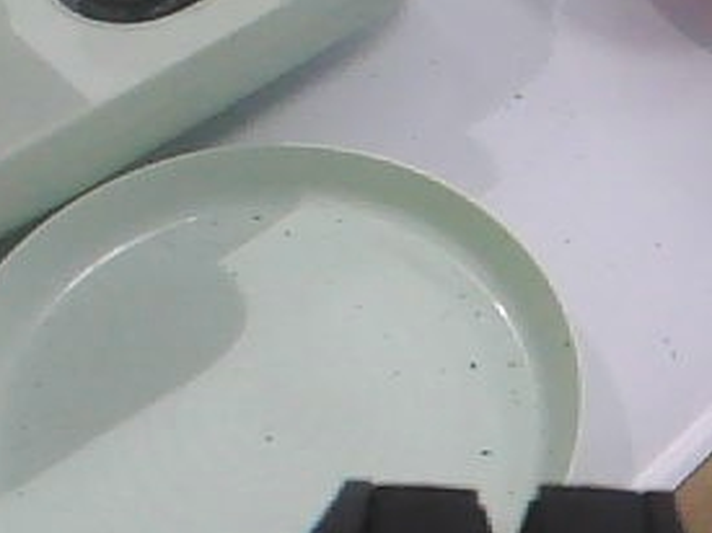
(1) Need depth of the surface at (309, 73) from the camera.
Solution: Approximately 483 mm.
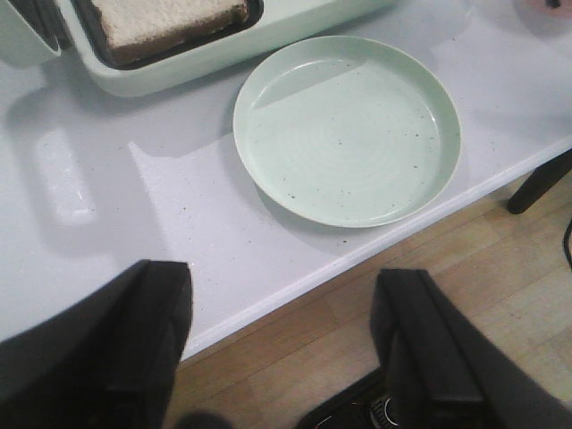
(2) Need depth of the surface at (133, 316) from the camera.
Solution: Approximately 90 mm.
